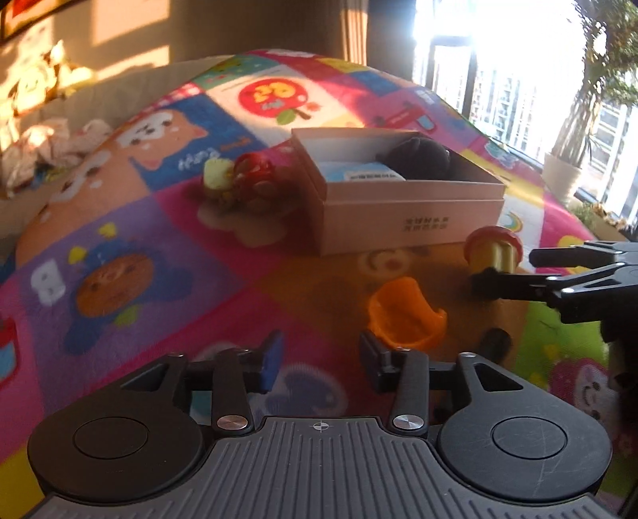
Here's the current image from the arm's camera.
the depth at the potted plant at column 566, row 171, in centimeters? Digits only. 127.2
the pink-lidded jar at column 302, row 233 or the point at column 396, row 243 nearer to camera not visible
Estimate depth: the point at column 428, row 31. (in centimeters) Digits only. 242.2
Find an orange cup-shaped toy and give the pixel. column 404, row 315
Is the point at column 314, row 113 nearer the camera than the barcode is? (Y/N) not visible
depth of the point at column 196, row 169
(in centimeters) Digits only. 35.5
